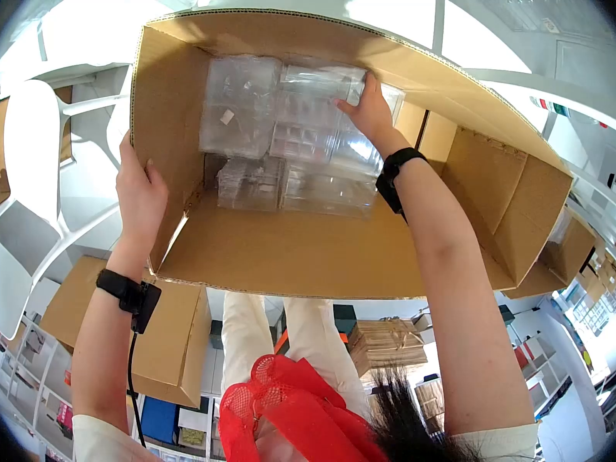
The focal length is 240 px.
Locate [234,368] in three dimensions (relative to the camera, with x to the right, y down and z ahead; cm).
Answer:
(-17.2, 31.8, 46.5)

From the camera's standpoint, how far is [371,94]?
0.351 m

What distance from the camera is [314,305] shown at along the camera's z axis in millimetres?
507

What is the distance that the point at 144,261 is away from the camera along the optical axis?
224mm

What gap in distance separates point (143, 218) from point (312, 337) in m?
0.377

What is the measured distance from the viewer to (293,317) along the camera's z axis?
0.523 meters

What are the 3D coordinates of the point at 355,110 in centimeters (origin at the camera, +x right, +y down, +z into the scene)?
(8.0, -20.4, 35.8)

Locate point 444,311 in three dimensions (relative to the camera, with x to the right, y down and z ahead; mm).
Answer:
(124, 73, 180)

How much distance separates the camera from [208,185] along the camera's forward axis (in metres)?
0.537

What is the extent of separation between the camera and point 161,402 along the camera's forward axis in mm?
725

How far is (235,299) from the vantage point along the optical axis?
68.5cm

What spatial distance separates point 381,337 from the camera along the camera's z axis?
1.134 meters

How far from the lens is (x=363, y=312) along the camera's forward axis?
4.116 ft

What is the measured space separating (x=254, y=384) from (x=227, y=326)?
22.8 cm

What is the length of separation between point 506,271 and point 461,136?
1.679 feet
